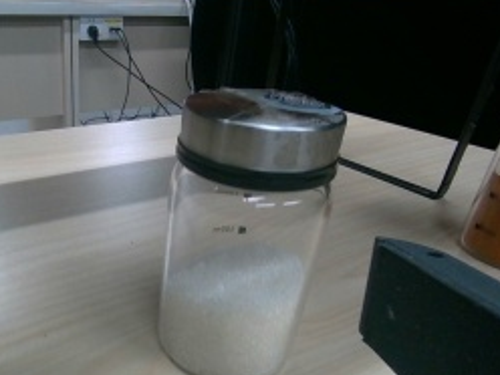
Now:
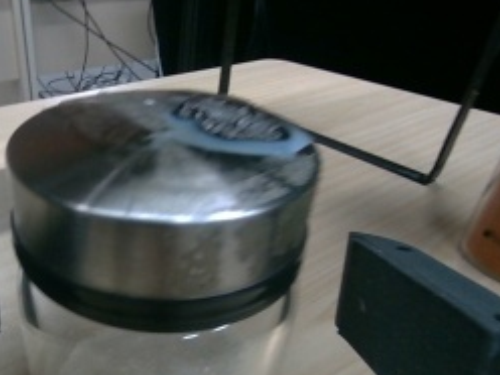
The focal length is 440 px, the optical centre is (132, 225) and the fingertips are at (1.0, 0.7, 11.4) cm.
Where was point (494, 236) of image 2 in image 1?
[483, 228]
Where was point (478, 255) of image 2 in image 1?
[473, 245]
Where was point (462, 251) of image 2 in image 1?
[461, 244]
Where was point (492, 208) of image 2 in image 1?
[481, 207]
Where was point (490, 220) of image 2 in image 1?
[480, 217]
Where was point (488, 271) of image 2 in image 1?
[480, 256]
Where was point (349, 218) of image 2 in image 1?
[368, 218]
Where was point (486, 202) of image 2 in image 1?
[478, 205]
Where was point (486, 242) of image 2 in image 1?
[478, 234]
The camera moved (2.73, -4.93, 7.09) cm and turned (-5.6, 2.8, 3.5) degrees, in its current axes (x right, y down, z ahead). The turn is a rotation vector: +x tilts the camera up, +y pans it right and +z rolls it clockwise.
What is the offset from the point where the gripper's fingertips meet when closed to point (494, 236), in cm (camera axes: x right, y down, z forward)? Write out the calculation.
In image 1: (483, 228)
Lens distortion: small
Without the rotation = (483, 228) rotated by (5.6, -2.8, -3.5) degrees = (449, 165)
Disparity in y = 165 - 236 = -71 px
Pixels from centre = 165 - 225 = -60 px
Depth = (focal length × move down - pixels from centre × move ahead) / disparity = (440 × (-4.93) - (-60) × 7.09) / (-71) = (-2169.2 - (-425.4)) / (-71) = -1743.8 / (-71) = 24.6 cm
Right of the camera ≈ 20.5 cm
Down from the camera ≈ 0.7 cm
Offset = (right, down, depth) - fingertips = (20.5, 0.7, 24.6) - (1.0, 0.7, 11.4) = (19.5, 0.0, 13.2) cm
If I closed now, would that point be between the fingertips? no
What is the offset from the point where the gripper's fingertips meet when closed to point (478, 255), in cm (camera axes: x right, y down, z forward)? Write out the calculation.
In image 1: (473, 245)
Lens distortion: small
Without the rotation = (473, 245) rotated by (5.6, -2.8, -3.5) degrees = (440, 182)
Disparity in y = 182 - 255 = -73 px
Pixels from centre = 182 - 225 = -43 px
Depth = (focal length × move down - pixels from centre × move ahead) / disparity = (440 × (-4.93) - (-43) × 7.09) / (-73) = (-2169.2 - (-304.87)) / (-73) = -1864.33 / (-73) = 25.5 cm
Right of the camera ≈ 20.3 cm
Down from the camera ≈ 1.7 cm
Offset = (right, down, depth) - fingertips = (20.3, 1.7, 25.5) - (1.0, 0.7, 11.4) = (19.3, 1.0, 14.1) cm
If I closed now, would that point be between the fingertips? no
